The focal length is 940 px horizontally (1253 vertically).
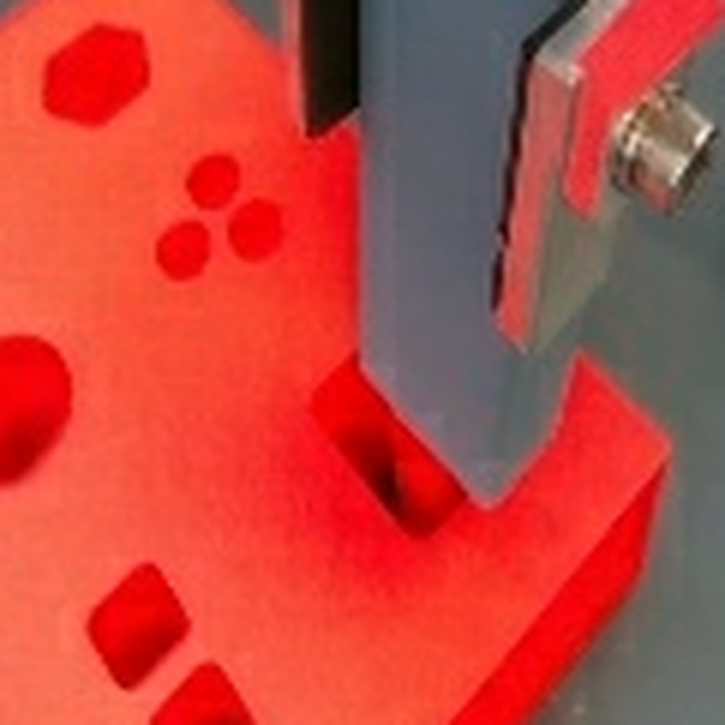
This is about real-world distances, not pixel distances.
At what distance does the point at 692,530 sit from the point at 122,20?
0.695 feet

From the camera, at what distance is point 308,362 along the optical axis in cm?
23.7

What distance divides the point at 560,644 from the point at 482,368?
0.077m

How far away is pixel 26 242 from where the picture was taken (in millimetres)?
265

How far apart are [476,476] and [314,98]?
0.218ft

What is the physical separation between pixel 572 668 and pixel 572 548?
47 mm

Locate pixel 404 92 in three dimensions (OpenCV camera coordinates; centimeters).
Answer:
(0.7, -3.3, 15.4)

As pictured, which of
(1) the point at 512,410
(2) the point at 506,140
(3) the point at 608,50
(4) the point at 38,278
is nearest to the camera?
(3) the point at 608,50

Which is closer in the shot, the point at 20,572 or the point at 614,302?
the point at 20,572

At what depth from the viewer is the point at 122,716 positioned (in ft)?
0.656

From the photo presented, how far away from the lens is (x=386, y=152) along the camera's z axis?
0.537 feet

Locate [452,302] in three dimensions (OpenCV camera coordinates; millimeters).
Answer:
(16, -8, 171)

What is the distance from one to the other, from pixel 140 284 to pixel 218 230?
0.024 m

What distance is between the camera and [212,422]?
0.760 ft

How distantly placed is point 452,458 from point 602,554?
4.8 cm

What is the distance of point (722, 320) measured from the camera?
0.292 metres

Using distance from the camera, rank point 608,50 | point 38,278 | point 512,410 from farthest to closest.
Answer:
point 38,278 → point 512,410 → point 608,50

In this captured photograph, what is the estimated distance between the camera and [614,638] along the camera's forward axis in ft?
0.819

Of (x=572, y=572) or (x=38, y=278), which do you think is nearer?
(x=572, y=572)

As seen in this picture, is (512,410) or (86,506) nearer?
(512,410)

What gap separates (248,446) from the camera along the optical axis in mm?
228

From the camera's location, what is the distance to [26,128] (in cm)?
28.6

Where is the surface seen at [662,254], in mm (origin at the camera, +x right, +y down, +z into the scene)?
(98, -26, 306)
